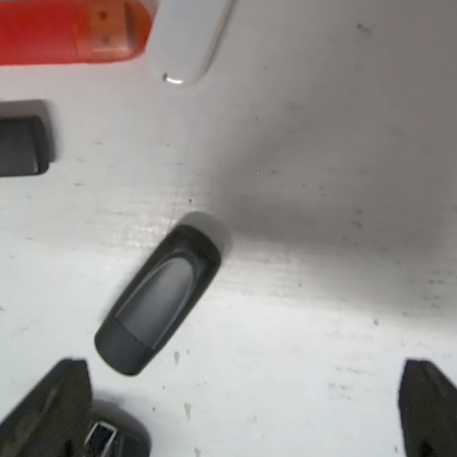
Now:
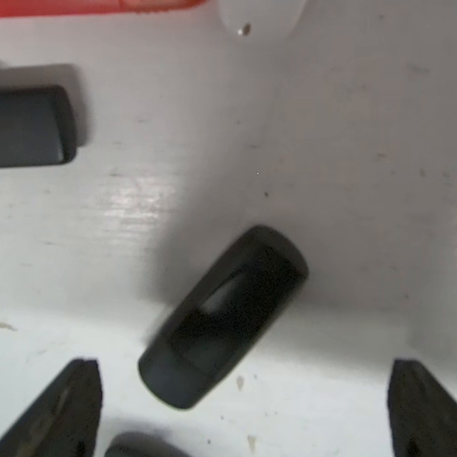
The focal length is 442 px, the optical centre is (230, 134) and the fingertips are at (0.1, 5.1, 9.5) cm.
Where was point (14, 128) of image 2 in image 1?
[3, 147]
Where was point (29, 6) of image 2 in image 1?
[14, 59]
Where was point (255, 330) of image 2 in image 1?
[185, 311]
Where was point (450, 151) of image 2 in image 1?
[323, 169]
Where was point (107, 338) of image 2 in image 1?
[72, 317]
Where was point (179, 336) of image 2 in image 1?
[126, 316]
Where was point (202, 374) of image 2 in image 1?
[145, 347]
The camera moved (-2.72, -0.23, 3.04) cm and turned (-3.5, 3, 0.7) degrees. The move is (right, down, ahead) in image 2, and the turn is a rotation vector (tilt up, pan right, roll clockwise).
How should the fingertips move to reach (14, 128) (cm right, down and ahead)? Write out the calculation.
Match in image 1: (3, 147)
Lens distortion: small
Corrected for the turn = (3, 147) rotated by (3.5, -3, -0.7) degrees = (-27, 123)
Disparity in x = -27 - 14 = -41 px
Pixels from centre = -27 - 230 = -257 px
Depth = (focal length * move right - pixels from centre * move ahead) / disparity = (442 * (-2.72) - (-257) * 3.04) / (-41) = (-1202.24 - (-781.28)) / (-41) = -420.96 / (-41) = 10.3 cm
Right of the camera = (x - centre x) * depth / focal length = (14 - 230) * 10.3 / 442 = -5.0 cm
Down from the camera = (y - centre y) * depth / focal length = (128 - 134) * 10.3 / 442 = -0.1 cm
Offset = (right, down, depth) - fingertips = (-5.0, -0.1, 10.3) - (0.1, 5.1, 9.5) = (-5.1, -5.2, 0.8) cm
Between the fingers? no
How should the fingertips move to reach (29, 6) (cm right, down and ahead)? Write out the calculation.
Match in image 1: (14, 59)
Lens distortion: small
Corrected for the turn = (14, 59) rotated by (3.5, -3, -0.7) degrees = (-20, 31)
Disparity in x = -20 - 29 = -49 px
Pixels from centre = -20 - 230 = -250 px
Depth = (focal length * move right - pixels from centre * move ahead) / disparity = (442 * (-2.72) - (-250) * 3.04) / (-49) = (-1202.24 - (-760)) / (-49) = -442.24 / (-49) = 9.0 cm
Right of the camera ~ -4.1 cm
Down from the camera ~ -2.4 cm
Offset = (right, down, depth) - fingertips = (-4.1, -2.4, 9.0) - (0.1, 5.1, 9.5) = (-4.2, -7.5, -0.5) cm
Between the fingers? no
